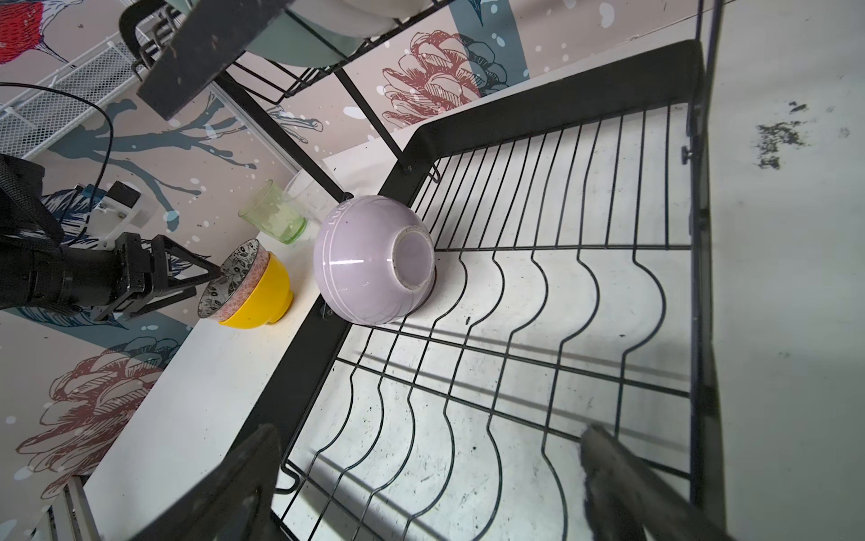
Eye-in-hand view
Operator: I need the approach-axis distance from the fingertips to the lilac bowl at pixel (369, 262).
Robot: Approximately 5.9 inches
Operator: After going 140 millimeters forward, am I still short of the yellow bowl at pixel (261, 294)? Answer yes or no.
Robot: Yes
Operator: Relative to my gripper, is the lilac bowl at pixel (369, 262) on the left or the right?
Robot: Left
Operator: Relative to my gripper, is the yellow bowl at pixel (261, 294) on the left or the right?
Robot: Left
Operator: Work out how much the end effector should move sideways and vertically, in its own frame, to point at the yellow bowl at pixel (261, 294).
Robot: 8.4 inches left / 4.6 inches down
